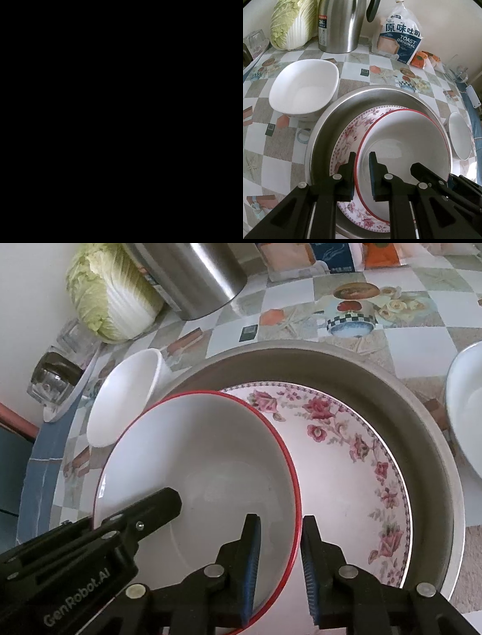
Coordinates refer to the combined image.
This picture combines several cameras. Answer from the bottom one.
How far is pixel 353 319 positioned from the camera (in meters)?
0.224

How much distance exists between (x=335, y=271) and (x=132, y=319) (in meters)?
0.318

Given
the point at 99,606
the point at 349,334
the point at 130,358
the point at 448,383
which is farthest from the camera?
the point at 130,358

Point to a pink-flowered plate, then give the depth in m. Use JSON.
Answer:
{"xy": [347, 460], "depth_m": 0.137}

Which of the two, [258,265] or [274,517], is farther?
[258,265]

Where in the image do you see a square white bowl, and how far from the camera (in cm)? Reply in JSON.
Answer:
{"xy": [124, 397], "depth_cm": 29.2}

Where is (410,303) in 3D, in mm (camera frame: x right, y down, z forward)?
(171, -148, 200)

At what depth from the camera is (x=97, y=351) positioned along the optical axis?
48.9 cm

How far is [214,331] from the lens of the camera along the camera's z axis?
31.5 cm

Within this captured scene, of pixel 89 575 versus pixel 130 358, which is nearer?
pixel 89 575

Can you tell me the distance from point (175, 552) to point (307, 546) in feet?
0.330

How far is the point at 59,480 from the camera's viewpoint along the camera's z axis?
0.375 meters

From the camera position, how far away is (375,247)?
22.1 centimetres

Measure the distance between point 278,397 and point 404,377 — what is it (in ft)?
0.372

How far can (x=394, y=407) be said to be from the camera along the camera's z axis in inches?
4.91

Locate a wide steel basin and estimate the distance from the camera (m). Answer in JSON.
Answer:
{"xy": [427, 444], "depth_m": 0.107}

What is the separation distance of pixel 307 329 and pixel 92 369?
1.493 ft

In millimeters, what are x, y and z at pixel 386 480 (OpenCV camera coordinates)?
(72, 20, 113)

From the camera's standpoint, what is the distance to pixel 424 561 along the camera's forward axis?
0.087 m

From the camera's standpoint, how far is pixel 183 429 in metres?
0.144
